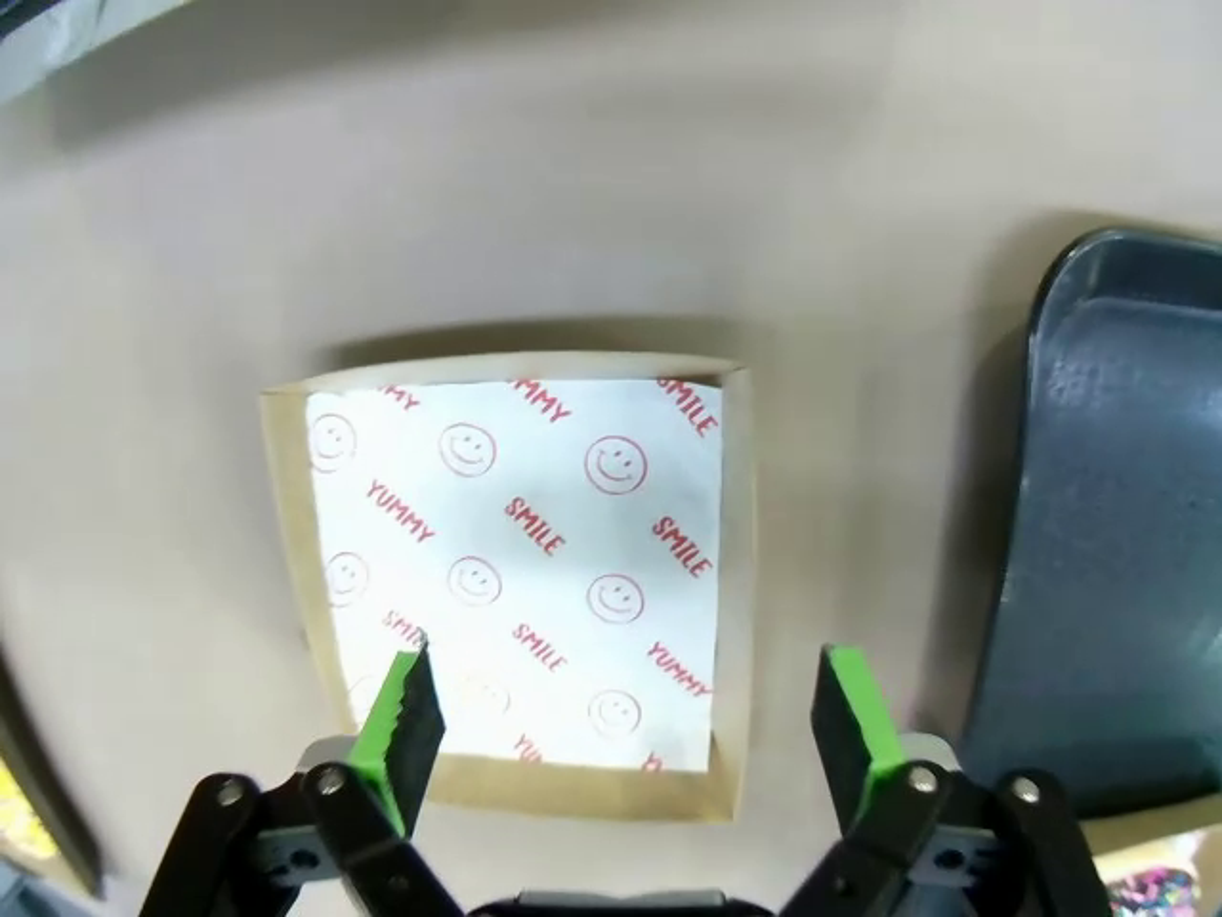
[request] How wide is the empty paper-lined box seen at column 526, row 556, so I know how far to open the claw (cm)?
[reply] approximately 13.8 cm
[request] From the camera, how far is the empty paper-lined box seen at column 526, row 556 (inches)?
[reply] approximately 8.3 in
